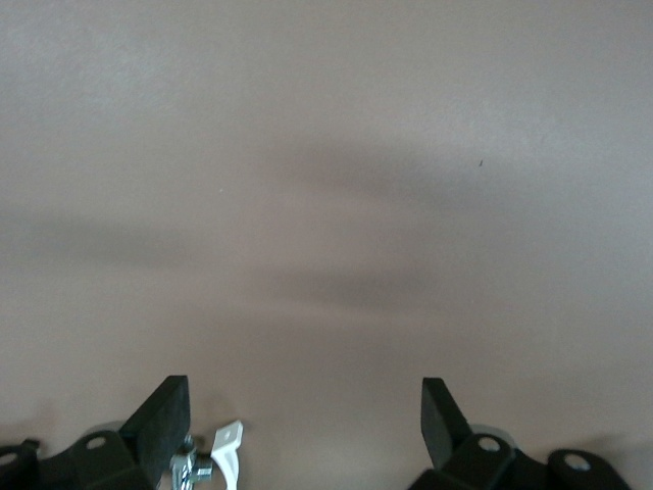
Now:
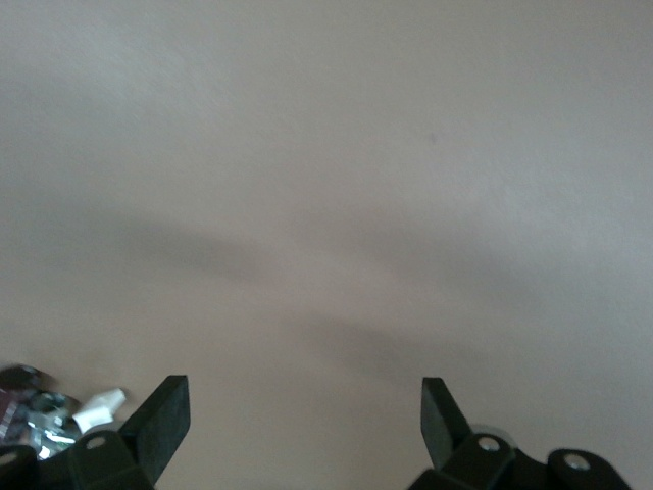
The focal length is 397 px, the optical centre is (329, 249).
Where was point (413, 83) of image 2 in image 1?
[460, 121]
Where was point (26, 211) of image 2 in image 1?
[133, 292]
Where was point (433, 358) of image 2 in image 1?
[493, 343]
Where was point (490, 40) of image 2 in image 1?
[522, 73]
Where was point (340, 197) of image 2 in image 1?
[407, 229]
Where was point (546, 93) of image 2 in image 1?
[570, 111]
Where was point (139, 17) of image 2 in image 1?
[213, 104]
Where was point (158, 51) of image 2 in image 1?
[235, 131]
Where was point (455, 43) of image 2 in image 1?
[493, 81]
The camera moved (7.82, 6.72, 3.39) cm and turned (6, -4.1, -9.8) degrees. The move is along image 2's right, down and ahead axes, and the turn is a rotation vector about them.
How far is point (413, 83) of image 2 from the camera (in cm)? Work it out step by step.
Match in image 1: (460, 121)
Lens distortion: small
Corrected for the turn = (460, 121) rotated by (-6, 4.1, 9.8) degrees = (505, 189)
Parallax in y = 189 - 83 = 106 px
Pixels from centre = 189 - 249 = -60 px
Depth = (focal length * move down - pixels from centre * move ahead) / parallax = (397 * 6.72 - (-60) * 3.39) / 106 = (2667.84 - (-203.4)) / 106 = 2871.24 / 106 = 27.1 cm
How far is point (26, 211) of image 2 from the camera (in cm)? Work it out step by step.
Match in image 1: (133, 292)
Lens distortion: small
Corrected for the turn = (133, 292) rotated by (-6, 4.1, 9.8) degrees = (157, 301)
Parallax in x = 157 - 26 = 131 px
Pixels from centre = 157 - 329 = -172 px
Depth = (focal length * move right - pixels from centre * move ahead) / parallax = (397 * 7.82 - (-172) * 3.39) / 131 = (3104.54 - (-583.08)) / 131 = 3687.62 / 131 = 28.1 cm
